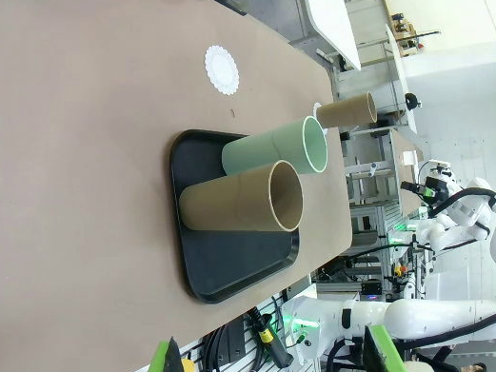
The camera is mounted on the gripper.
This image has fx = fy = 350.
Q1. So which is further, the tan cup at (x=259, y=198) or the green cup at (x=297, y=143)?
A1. the green cup

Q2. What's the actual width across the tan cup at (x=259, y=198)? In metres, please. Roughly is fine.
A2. 0.07m

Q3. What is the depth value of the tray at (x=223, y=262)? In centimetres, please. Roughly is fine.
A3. 55cm

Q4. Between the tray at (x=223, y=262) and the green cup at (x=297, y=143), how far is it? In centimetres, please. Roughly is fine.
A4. 22cm

